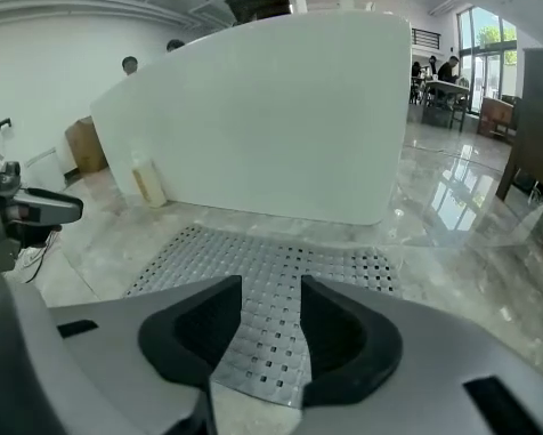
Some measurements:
What is the depth value of the mat at (248, 257) (inches)?
=> 18.6
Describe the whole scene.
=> A gripper with two dark fingers points toward a grey woven mat on a shiny, marble-look floor. Behind the mat is a large smooth white panel, with a pale bottle standing by its left side. In the background there are people, a table, a cardboard-coloured box and tall bright windows.
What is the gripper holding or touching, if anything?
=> Nothing that can be seen.
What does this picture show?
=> It shows a gripper's view of a grey woven mat on a glossy floor in front of a big white panel, in a bright indoor space with people in the background.
How far does the spot at (259, 135) lie from the point of view of this shot (inches)?
=> 17.7
Which sits further from the lens, the spot at (197, 155) or the spot at (403, 282)?
=> spot at (197, 155)
If I'm looking through this camera, how far away is the spot at (272, 115) (inches)?
=> 16.0
